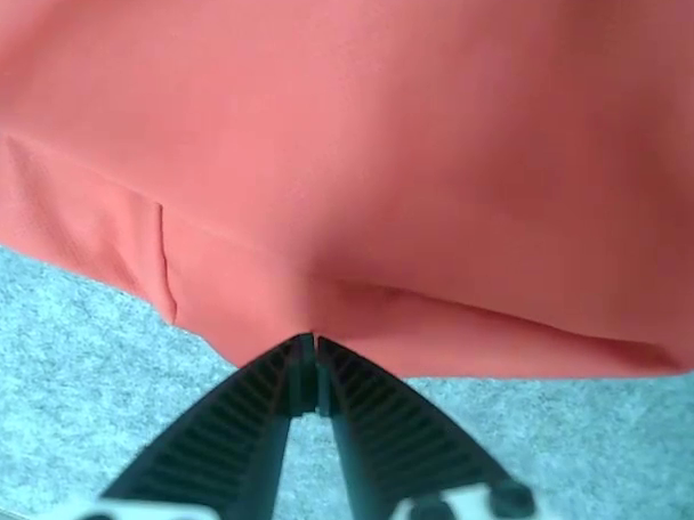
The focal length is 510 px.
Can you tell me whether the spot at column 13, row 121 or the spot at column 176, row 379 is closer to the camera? the spot at column 13, row 121
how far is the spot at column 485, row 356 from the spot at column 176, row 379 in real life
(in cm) 12.6 centimetres
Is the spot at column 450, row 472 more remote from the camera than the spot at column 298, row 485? no
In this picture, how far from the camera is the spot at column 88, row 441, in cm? 21.4 centimetres
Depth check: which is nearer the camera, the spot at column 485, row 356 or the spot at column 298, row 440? the spot at column 485, row 356
